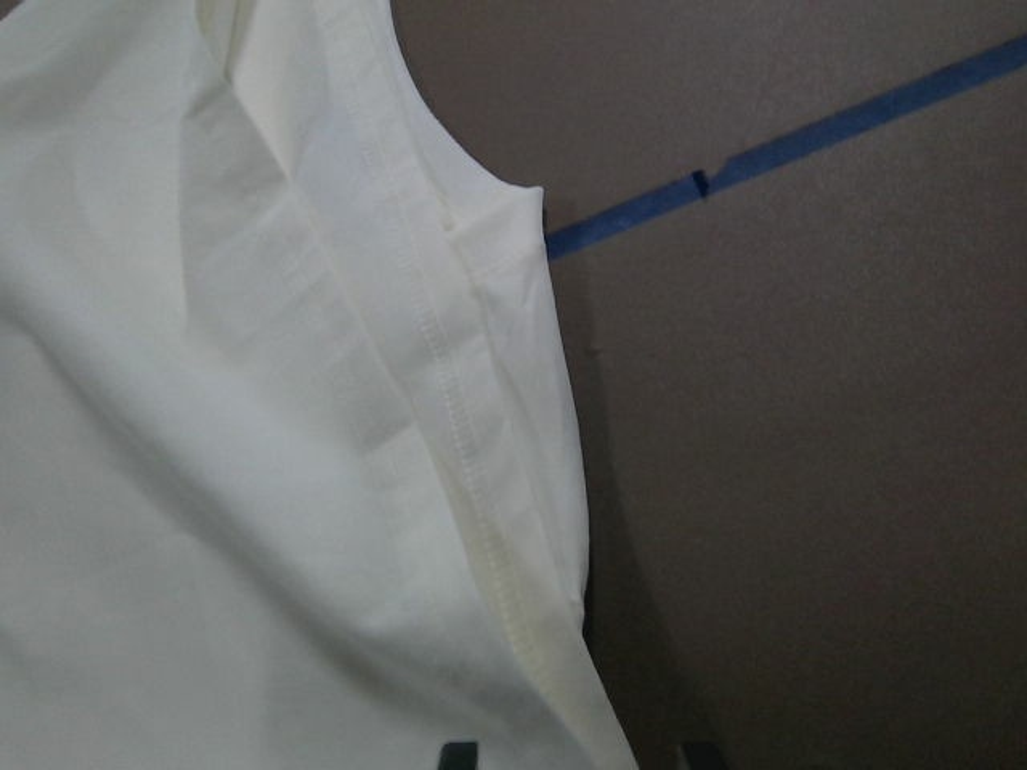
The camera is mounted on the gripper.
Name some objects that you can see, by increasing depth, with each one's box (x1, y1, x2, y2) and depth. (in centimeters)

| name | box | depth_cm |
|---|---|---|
| blue tape strip | [546, 35, 1027, 260] | 22.3 |
| white cloth | [0, 0, 634, 770] | 24.7 |

